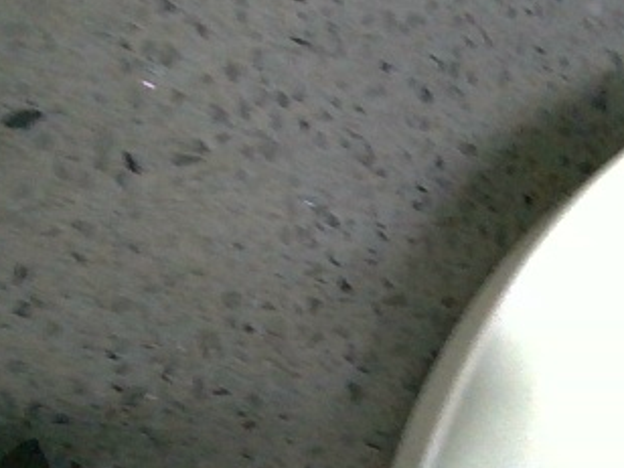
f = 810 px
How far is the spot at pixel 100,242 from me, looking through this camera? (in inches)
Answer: 4.2 inches
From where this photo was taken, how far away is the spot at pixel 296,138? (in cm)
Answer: 12.0 centimeters
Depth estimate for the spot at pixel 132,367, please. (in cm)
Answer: 10.8 centimeters
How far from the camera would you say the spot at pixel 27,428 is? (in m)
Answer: 0.101 meters
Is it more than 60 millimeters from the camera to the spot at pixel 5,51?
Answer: yes
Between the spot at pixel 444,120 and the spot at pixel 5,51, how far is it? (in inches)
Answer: 2.6 inches
